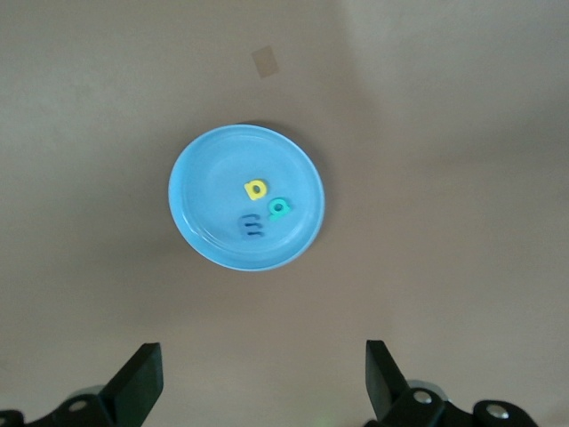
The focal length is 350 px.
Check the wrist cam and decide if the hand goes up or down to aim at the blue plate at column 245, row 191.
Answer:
Up
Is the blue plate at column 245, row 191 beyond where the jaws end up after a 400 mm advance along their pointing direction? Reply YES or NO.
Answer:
NO
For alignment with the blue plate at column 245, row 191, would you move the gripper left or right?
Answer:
Left
